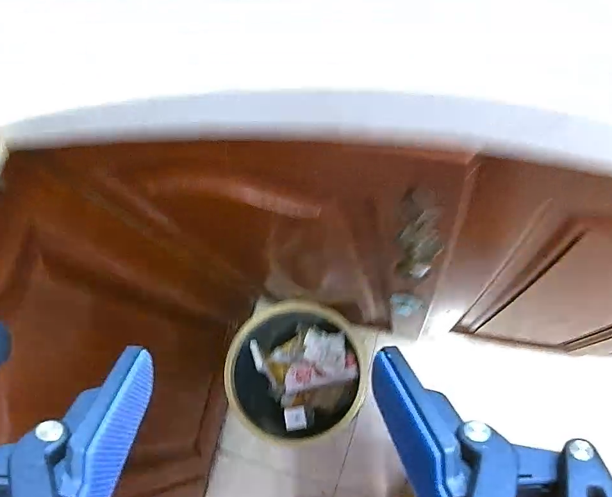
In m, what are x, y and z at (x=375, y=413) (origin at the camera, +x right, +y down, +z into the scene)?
(0.154, 0.346, 0.773)

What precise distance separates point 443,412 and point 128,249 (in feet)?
1.498

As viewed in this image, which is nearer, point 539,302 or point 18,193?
point 18,193

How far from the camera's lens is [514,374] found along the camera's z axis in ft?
2.386

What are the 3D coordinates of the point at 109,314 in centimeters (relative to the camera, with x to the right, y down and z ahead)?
(-24.6, 8.5, 44.7)

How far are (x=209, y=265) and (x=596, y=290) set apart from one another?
21.68 inches

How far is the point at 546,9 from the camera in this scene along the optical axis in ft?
0.374

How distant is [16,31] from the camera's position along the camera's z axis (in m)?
0.261

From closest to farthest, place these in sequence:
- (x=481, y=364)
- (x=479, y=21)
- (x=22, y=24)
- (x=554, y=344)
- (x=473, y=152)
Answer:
(x=479, y=21) → (x=473, y=152) → (x=22, y=24) → (x=554, y=344) → (x=481, y=364)

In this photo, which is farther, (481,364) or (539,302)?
(481,364)

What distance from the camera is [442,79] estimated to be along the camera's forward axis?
12.2 cm

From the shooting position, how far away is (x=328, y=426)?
59.4 centimetres

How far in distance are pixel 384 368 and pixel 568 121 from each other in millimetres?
108

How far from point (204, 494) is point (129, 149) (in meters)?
0.855

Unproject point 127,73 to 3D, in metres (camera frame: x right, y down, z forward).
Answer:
(-0.088, -0.089, 0.169)

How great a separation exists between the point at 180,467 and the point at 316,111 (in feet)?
2.431

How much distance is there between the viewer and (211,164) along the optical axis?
0.228m

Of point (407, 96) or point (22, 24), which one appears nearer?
point (407, 96)

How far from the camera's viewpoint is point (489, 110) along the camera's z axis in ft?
0.404

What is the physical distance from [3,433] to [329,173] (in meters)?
0.404

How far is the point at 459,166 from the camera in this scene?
6.38 inches

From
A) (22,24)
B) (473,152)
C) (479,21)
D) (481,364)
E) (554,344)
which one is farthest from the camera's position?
(481,364)

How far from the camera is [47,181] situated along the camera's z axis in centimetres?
31.5
